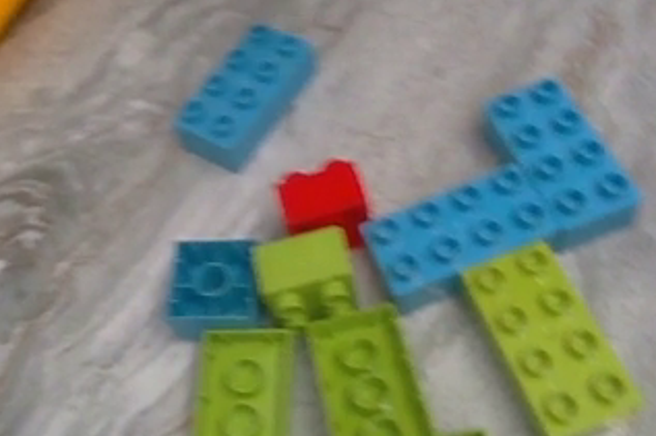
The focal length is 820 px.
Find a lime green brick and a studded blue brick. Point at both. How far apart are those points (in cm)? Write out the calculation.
Lime green brick: at (574, 385), depth ≈ 25.4 cm
Studded blue brick: at (247, 96), depth ≈ 34.0 cm
Gap across the image ≈ 14.6 cm
Depth gap = 34.0 - 25.4 = 8.6 cm
Straight-line distance = sqrt(gap across the image^2 + depth gap^2) = sqrt(14.6^2 + 8.6^2) = 16.9 cm
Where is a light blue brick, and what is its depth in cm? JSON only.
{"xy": [216, 294], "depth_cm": 28.8}
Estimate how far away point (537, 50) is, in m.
0.35
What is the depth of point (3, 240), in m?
0.34
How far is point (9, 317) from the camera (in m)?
0.32
